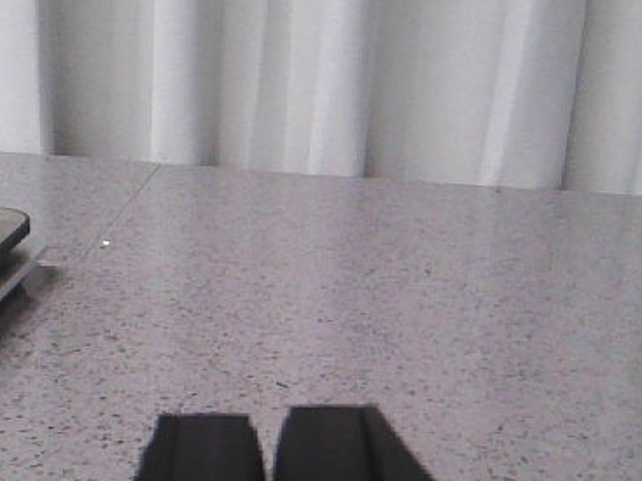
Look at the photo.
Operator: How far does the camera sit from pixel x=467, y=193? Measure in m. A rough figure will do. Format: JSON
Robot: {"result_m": 0.70}
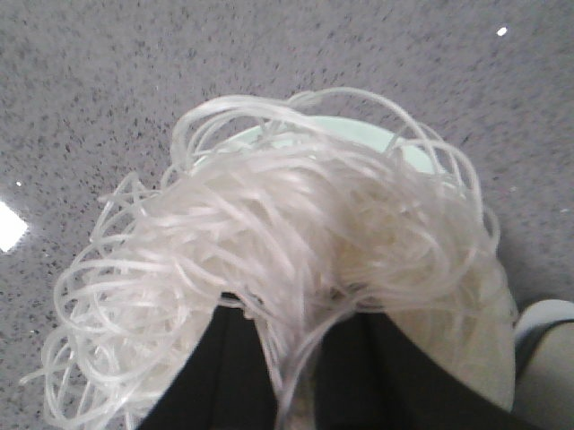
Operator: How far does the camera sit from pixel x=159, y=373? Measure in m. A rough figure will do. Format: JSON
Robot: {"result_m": 0.13}
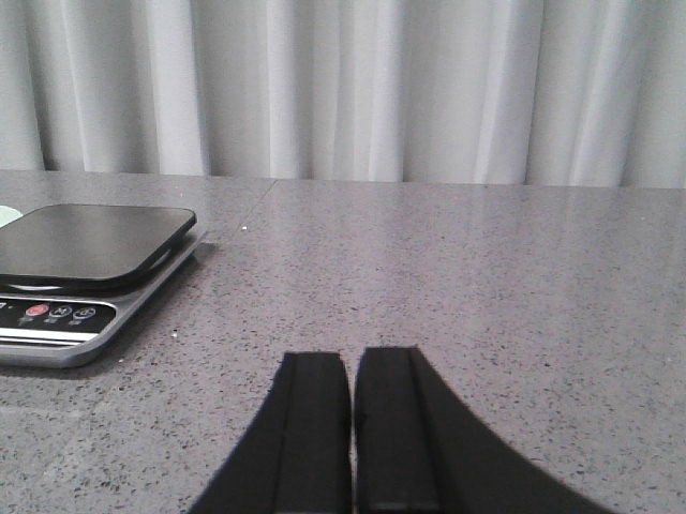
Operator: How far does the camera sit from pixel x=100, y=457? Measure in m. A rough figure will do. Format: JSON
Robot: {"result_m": 0.24}
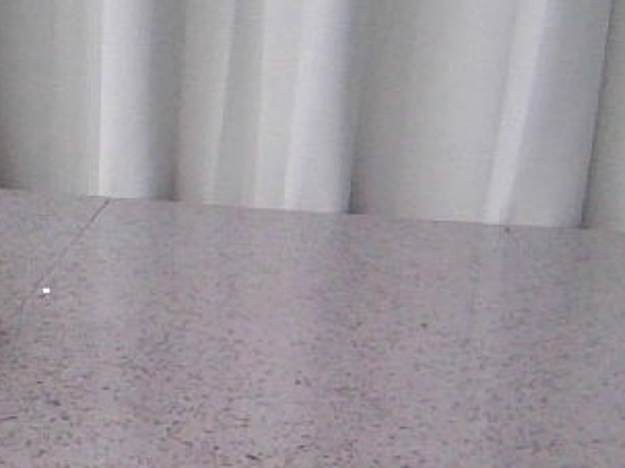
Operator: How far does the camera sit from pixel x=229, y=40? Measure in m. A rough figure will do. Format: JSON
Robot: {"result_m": 0.72}
